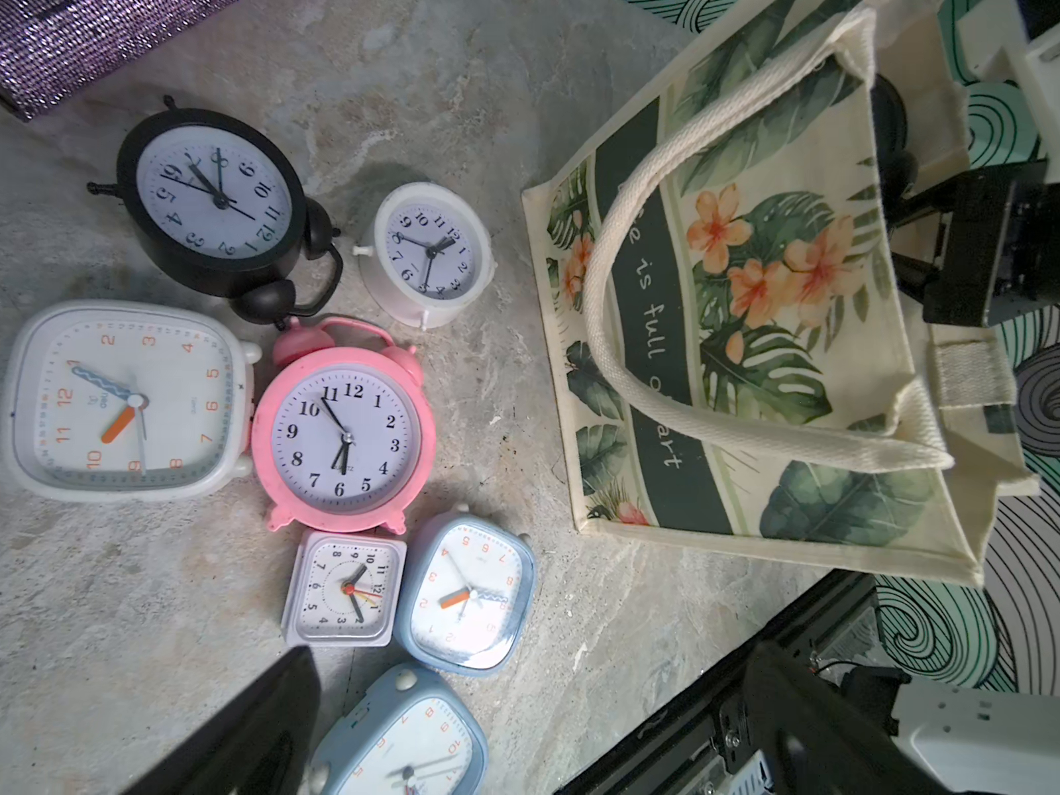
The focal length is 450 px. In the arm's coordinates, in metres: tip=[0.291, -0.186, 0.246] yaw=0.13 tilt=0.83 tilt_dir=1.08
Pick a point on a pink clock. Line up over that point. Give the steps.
Pink clock: pixel (344, 434)
Spot straight below the gripper: (346, 547)
Error right in the picture ~ -0.008 m
Error up in the picture ~ 0.065 m
Picture right, in the arm's axes = (cos(yaw), sin(yaw)) = (cos(0.13), sin(0.13)) = (0.992, 0.130)
Picture up, in the arm's axes = (-sin(yaw), cos(yaw)) = (-0.130, 0.992)
Move = error right * picture right + error up * picture up = -0.008 * (0.992, 0.130) + 0.065 * (-0.130, 0.992) = (-0.016, 0.063) m
Goal = tip + move = (0.291, -0.186) + (-0.016, 0.063) = (0.275, -0.123) m
Length of the move = sqrt((-0.016)**2 + 0.063**2) = 0.065 m
Lined up before moving (within 0.02 m)? 0.065 >= 0.02, so no
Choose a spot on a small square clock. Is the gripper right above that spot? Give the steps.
Small square clock: pixel (344, 588)
Spot straight below the gripper: (346, 547)
Error right in the picture ~ 0.000 m
Error up in the picture ~ -0.022 m
Picture right, in the arm's axes = (cos(yaw), sin(yaw)) = (cos(0.13), sin(0.13)) = (0.992, 0.130)
Picture up, in the arm's axes = (-sin(yaw), cos(yaw)) = (-0.130, 0.992)
Move = error right * picture right + error up * picture up = 0.000 * (0.992, 0.130) + (-0.022) * (-0.130, 0.992) = (0.003, -0.022) m
Goal = tip + move = (0.291, -0.186) + (0.003, -0.022) = (0.294, -0.208) m
Length of the move = sqrt(0.003**2 + (-0.022)**2) = 0.022 m
Lined up (within 0.02 m)? 0.022 >= 0.02, so no
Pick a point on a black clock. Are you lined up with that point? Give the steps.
Black clock: pixel (216, 199)
Spot straight below the gripper: (346, 547)
Error right in the picture ~ -0.085 m
Error up in the picture ~ 0.186 m
Picture right, in the arm's axes = (cos(yaw), sin(yaw)) = (cos(0.13), sin(0.13)) = (0.992, 0.130)
Picture up, in the arm's axes = (-sin(yaw), cos(yaw)) = (-0.130, 0.992)
Move = error right * picture right + error up * picture up = -0.085 * (0.992, 0.130) + 0.186 * (-0.130, 0.992) = (-0.109, 0.173) m
Goal = tip + move = (0.291, -0.186) + (-0.109, 0.173) = (0.182, -0.013) m
Length of the move = sqrt((-0.109)**2 + 0.173**2) = 0.204 m
Lined up (within 0.02 m)? 0.204 >= 0.02, so no
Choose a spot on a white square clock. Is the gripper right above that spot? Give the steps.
White square clock: pixel (120, 399)
Spot straight below the gripper: (346, 547)
Error right in the picture ~ -0.113 m
Error up in the picture ~ 0.074 m
Picture right, in the arm's axes = (cos(yaw), sin(yaw)) = (cos(0.13), sin(0.13)) = (0.992, 0.130)
Picture up, in the arm's axes = (-sin(yaw), cos(yaw)) = (-0.130, 0.992)
Move = error right * picture right + error up * picture up = -0.113 * (0.992, 0.130) + 0.074 * (-0.130, 0.992) = (-0.122, 0.059) m
Goal = tip + move = (0.291, -0.186) + (-0.122, 0.059) = (0.169, -0.127) m
Length of the move = sqrt((-0.122)**2 + 0.059**2) = 0.136 m
Lined up (within 0.02 m)? 0.136 >= 0.02, so no
